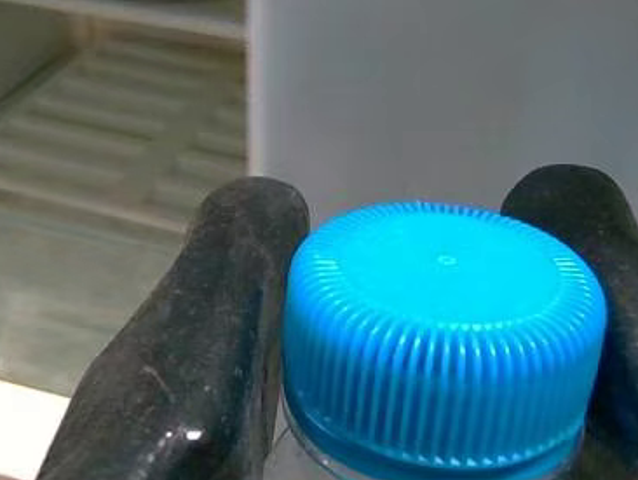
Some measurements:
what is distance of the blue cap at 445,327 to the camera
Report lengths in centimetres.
The blue cap at 445,327 sits about 6.1 cm away.
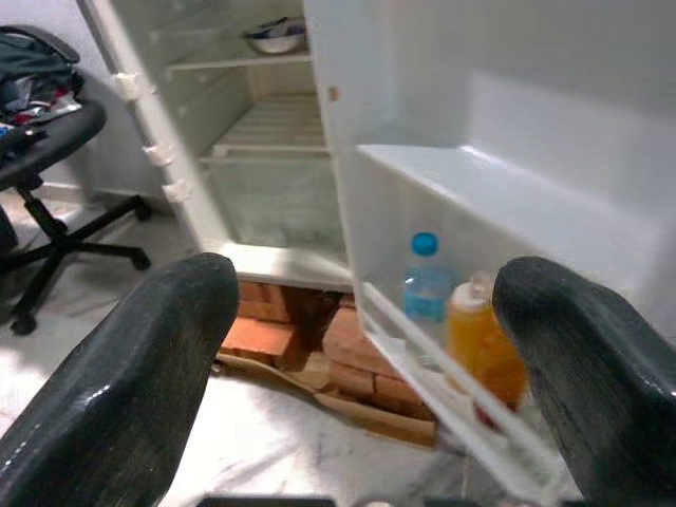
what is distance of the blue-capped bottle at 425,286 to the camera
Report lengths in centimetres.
The blue-capped bottle at 425,286 sits about 53.7 cm away.
